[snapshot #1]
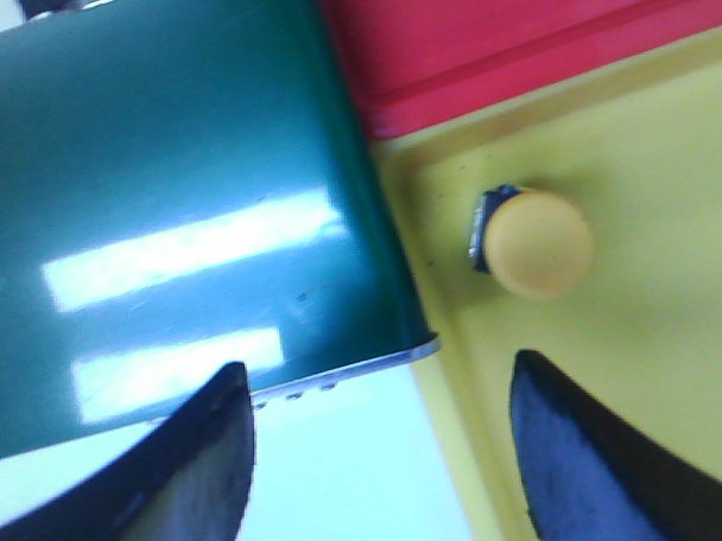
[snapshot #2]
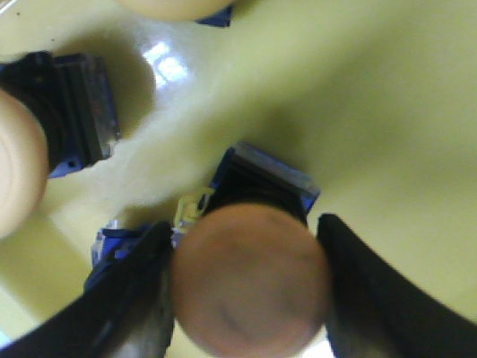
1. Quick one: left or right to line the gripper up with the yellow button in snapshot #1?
Right.
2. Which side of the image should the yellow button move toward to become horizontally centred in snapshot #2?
Right.
